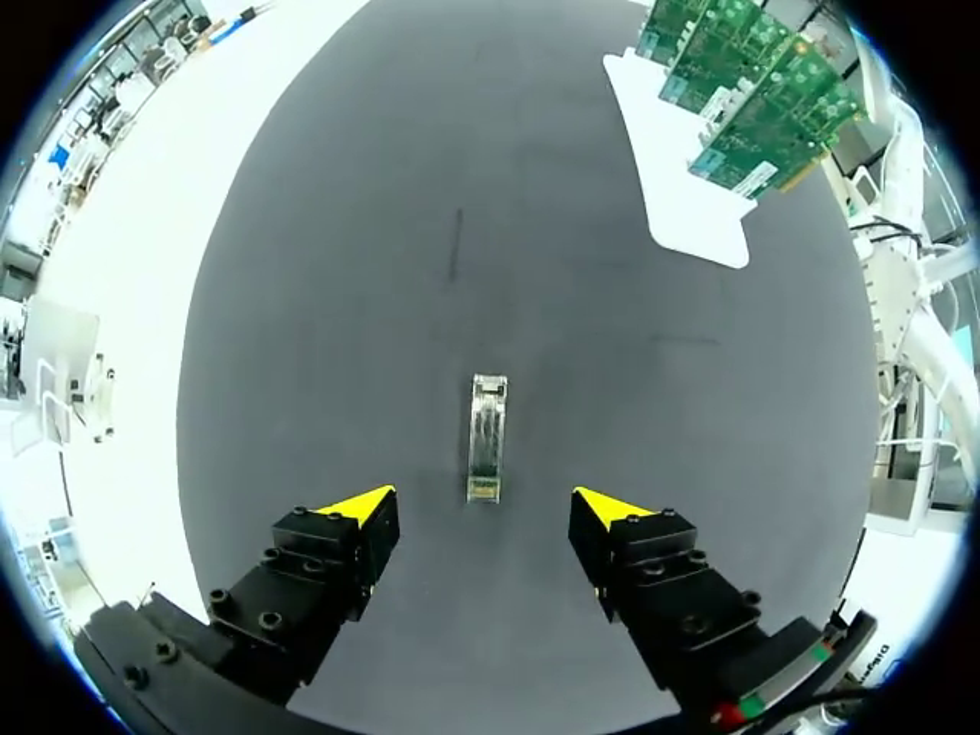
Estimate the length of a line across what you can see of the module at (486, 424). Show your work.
Real size ≈ 5.8 cm
Edges: (482, 500), (490, 375)
Apparent size = √((490 − 482)² + (500 − 375)²) = 125 px
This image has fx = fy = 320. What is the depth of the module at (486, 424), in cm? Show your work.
Depth = focal length × real size / apparent size = 320 × 5.8 / 125 = 14.8 cm
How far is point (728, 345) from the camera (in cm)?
15.5
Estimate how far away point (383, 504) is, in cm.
10.1
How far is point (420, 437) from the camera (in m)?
0.143
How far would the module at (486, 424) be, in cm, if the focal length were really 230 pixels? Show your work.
Depth = focal length × real size / apparent size = 230 × 5.8 / 125 = 10.7 cm
